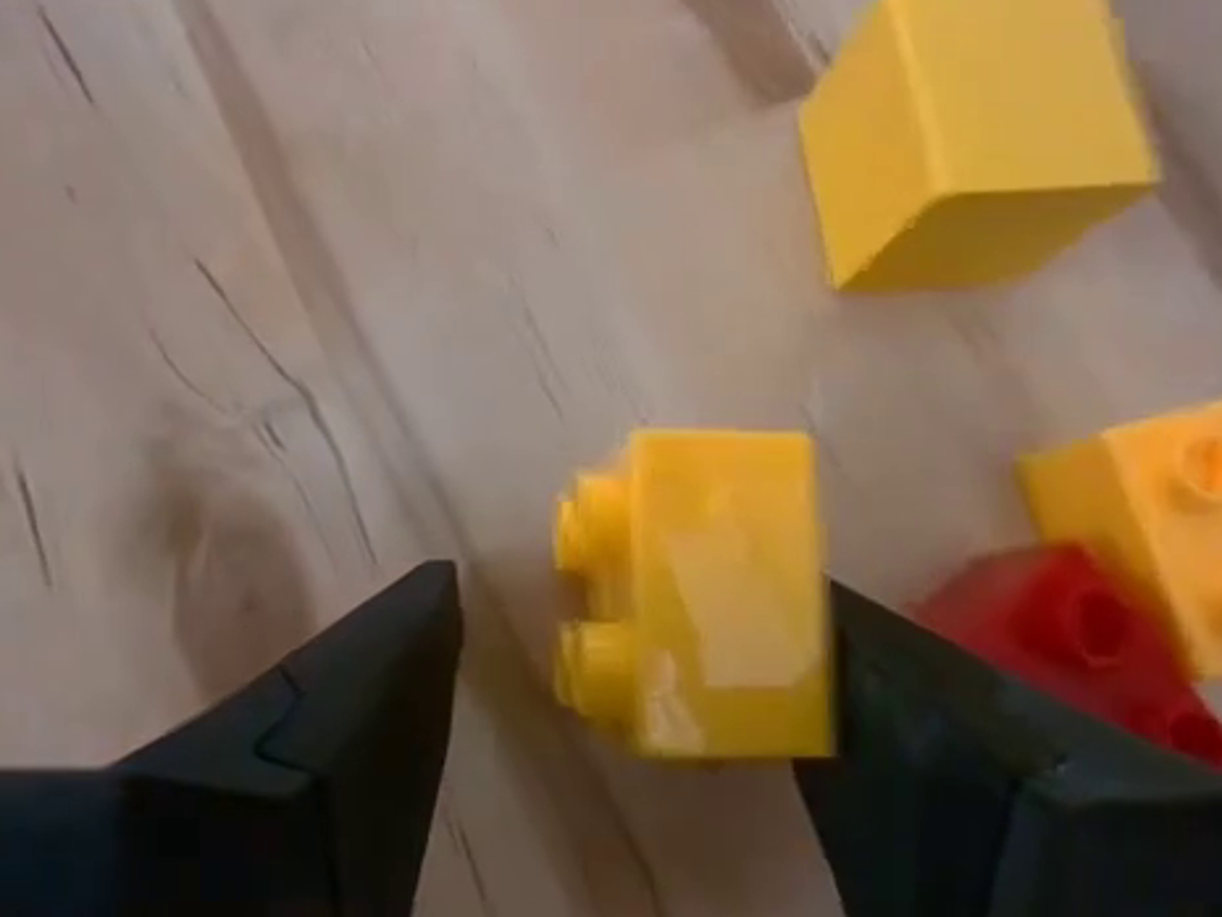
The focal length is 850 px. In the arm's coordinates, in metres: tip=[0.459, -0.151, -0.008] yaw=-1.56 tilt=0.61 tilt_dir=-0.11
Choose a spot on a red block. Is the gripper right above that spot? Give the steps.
Red block: pixel (1028, 608)
Spot straight below the gripper: (620, 604)
Error right in the image ≈ 0.044 m
Error up in the image ≈ -0.002 m
Image right, in the arm's axes = (cos(yaw), sin(yaw)) = (cos(-1.56), sin(-1.56)) = (0.011, -1.000)
Image up, in the arm's axes = (-sin(yaw), cos(yaw)) = (1.000, 0.011)
Move = error right · image right + error up · image up = 0.044 · (0.011, -1.000) + (-0.002) · (1.000, 0.011) = (-0.002, -0.044) m
New position = tip + move = (0.459, -0.151) + (-0.002, -0.044) = (0.457, -0.195) m
Distance to move = √((-0.002)² + (-0.044)²) = 0.044 m
Lined up (within 0.02 m)? 0.044 ≥ 0.02, so no
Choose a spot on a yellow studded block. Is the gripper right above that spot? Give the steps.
Yellow studded block: pixel (689, 671)
Spot straight below the gripper: (620, 604)
Error right in the image ≈ 0.001 m
Error up in the image ≈ -0.009 m
Image right, in the arm's axes = (cos(yaw), sin(yaw)) = (cos(-1.56), sin(-1.56)) = (0.011, -1.000)
Image up, in the arm's axes = (-sin(yaw), cos(yaw)) = (1.000, 0.011)
Move = error right · image right + error up · image up = 0.001 · (0.011, -1.000) + (-0.009) · (1.000, 0.011) = (-0.009, -0.001) m
New position = tip + move = (0.459, -0.151) + (-0.009, -0.001) = (0.450, -0.152) m
Distance to move = √((-0.009)² + (-0.001)²) = 0.009 m
Lined up (within 0.02 m)? 0.009 < 0.02, so yes
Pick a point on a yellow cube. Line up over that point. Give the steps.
Yellow cube: pixel (1210, 497)
Spot straight below the gripper: (620, 604)
Error right in the image ≈ 0.068 m
Error up in the image ≈ 0.010 m
Image right, in the arm's axes = (cos(yaw), sin(yaw)) = (cos(-1.56), sin(-1.56)) = (0.011, -1.000)
Image up, in the arm's axes = (-sin(yaw), cos(yaw)) = (1.000, 0.011)
Move = error right · image right + error up · image up = 0.068 · (0.011, -1.000) + 0.010 · (1.000, 0.011) = (0.011, -0.068) m
New position = tip + move = (0.459, -0.151) + (0.011, -0.068) = (0.470, -0.219) m
Distance to move = √(0.011² + (-0.068)²) = 0.069 m
Lined up before the move (within 0.02 m)? 0.069 ≥ 0.02, so no
